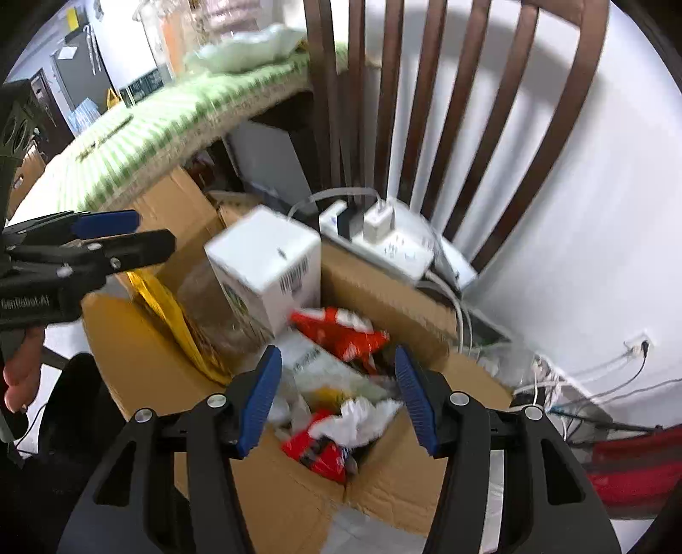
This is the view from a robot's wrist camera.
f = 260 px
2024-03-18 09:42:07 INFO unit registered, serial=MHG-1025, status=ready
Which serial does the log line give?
The serial in the log line is MHG-1025.
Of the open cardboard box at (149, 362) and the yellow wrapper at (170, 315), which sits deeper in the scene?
The yellow wrapper.
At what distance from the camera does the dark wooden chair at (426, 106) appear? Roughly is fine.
272 millimeters.
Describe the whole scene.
The view looks down past two dark gripper jaws with blue pads into an open cardboard box holding red and yellow wrappers, crumpled white tissue and a white carton. Behind the box are a white power strip with plugs, a dark wooden chair back and a white wall with cables near the floor. At the left, a hand holds another gripper near a table covered with a green and white cloth.
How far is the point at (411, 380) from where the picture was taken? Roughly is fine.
90 millimeters.
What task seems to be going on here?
Someone seems to be using hand-held grippers to pick up or drop items at an open cardboard box.
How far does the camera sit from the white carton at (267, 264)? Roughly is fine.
189 millimeters.
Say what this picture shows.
A gripper with blue-padded jaws is held over an open cardboard box containing wrappers and a white carton, with a wooden-slatted chair back behind it.
